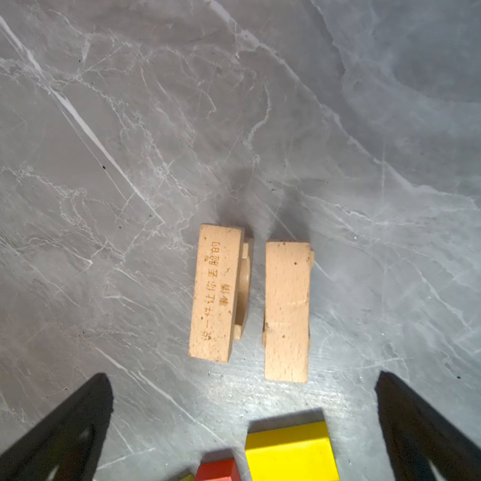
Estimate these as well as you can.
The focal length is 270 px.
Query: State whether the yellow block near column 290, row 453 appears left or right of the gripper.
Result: right
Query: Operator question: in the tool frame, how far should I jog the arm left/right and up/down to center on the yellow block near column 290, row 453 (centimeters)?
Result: right by 3 centimeters, down by 12 centimeters
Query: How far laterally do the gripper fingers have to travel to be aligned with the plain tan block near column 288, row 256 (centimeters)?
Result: right by 3 centimeters
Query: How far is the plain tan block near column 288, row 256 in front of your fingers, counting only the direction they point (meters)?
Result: 0.07 meters
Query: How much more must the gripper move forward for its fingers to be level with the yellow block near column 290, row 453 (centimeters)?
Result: 4 centimeters
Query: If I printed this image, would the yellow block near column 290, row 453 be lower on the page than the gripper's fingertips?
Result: yes
